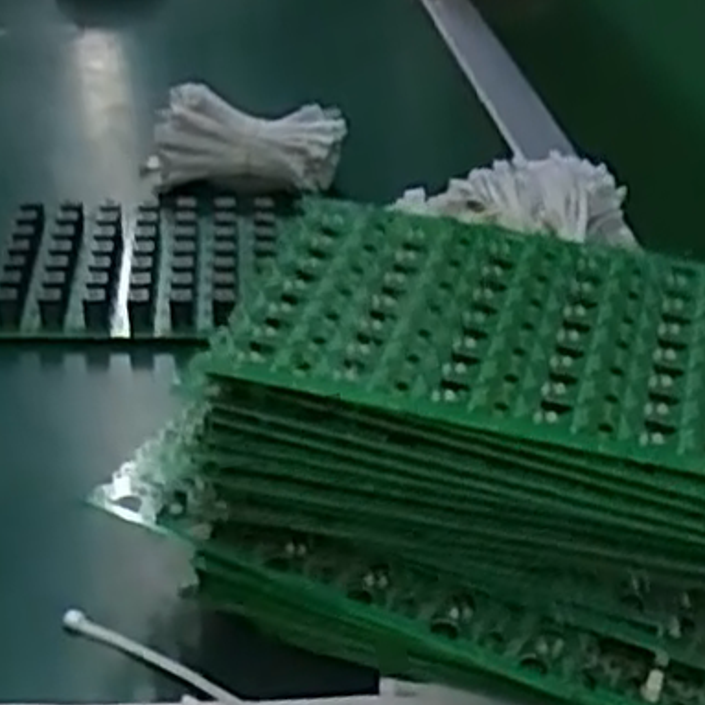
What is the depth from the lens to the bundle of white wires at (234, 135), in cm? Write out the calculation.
Edges: (153, 132), (338, 165)
Actual size parallel to the image plane ~ 10.5 cm
Apparent size = sqrt((338 - 153)**2 + (165 - 132)**2) = 188 px
Focal length ~ 1250 px
Distance from the camera = focal length * actual size / apparent size = 1250 * 10.5 / 188 = 69.8 cm
